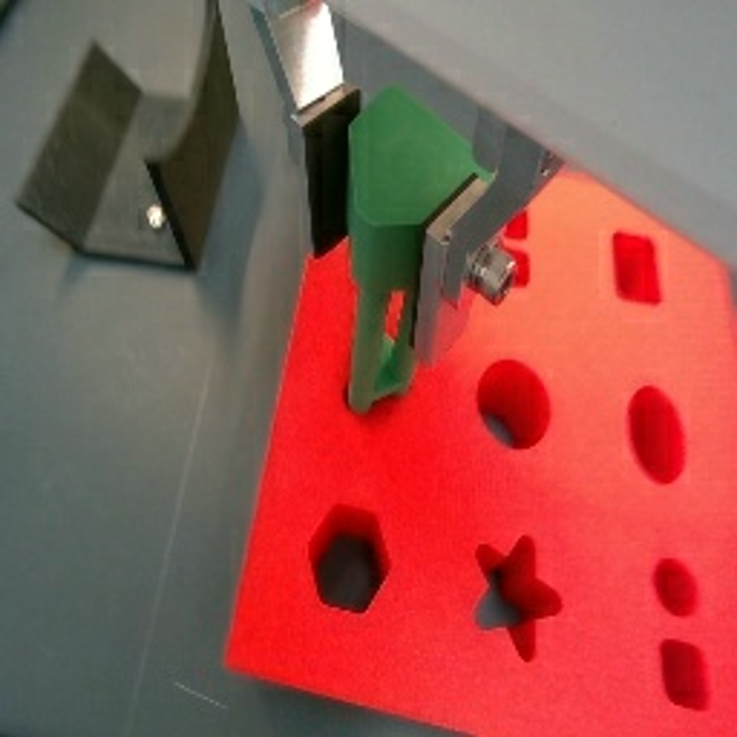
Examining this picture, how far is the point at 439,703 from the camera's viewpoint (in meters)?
0.17

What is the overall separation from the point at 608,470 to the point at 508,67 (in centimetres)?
18.0

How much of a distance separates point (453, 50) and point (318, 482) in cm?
15.4

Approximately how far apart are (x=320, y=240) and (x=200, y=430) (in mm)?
144

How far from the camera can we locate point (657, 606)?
187 millimetres

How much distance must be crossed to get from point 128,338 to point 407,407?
0.606 ft

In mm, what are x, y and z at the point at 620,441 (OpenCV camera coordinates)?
(124, 26, 212)

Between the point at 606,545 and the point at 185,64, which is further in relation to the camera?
the point at 185,64

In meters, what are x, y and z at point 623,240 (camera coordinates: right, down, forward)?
(0.154, -0.056, 0.260)

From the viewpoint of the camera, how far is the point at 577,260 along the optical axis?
0.25 meters

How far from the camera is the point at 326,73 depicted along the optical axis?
0.441 feet

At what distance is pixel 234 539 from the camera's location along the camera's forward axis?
242mm

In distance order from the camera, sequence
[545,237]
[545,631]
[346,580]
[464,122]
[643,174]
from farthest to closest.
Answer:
[464,122] → [545,237] → [346,580] → [545,631] → [643,174]

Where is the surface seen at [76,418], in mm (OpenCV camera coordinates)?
(-168, 22, 264)

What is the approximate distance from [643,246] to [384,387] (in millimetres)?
173

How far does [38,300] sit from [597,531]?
0.34m

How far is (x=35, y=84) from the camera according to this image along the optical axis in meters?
0.36

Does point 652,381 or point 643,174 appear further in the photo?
point 652,381

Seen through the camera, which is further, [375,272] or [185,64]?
[185,64]

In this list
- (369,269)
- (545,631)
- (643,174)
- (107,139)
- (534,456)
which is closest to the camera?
(643,174)

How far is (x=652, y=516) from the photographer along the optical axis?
0.20 meters

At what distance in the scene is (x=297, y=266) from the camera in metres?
0.30

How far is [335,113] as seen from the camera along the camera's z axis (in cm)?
13.6
